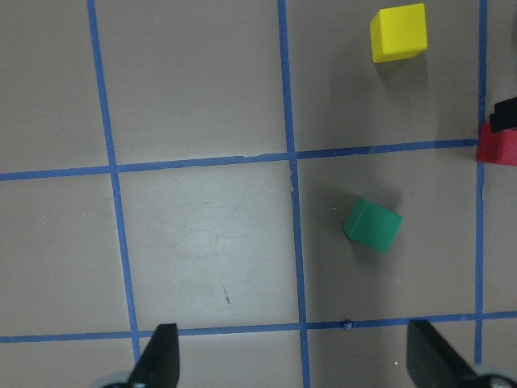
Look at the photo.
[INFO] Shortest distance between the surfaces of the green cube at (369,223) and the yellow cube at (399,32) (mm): 161 mm
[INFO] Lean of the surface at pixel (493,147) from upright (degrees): 3°
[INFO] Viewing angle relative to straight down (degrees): 11°
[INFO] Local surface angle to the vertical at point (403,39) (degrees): 88°
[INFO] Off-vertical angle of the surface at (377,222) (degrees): 88°
